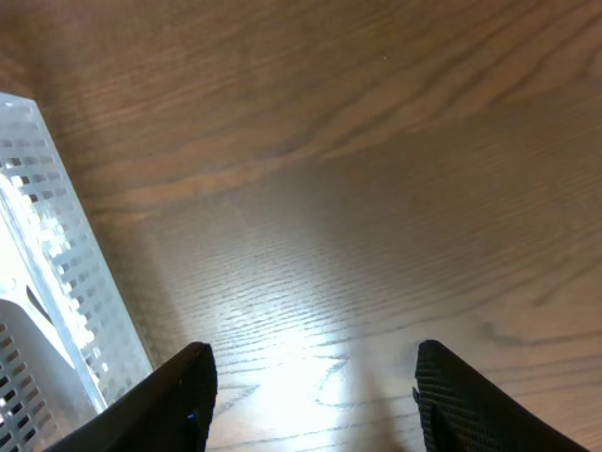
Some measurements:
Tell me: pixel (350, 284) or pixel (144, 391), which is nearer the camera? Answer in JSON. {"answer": "pixel (144, 391)"}
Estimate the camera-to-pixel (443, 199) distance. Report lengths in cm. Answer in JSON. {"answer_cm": 34}
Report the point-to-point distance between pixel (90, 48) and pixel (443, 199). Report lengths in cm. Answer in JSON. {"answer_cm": 31}
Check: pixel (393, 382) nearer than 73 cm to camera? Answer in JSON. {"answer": true}
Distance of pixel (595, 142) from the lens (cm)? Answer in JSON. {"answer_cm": 32}
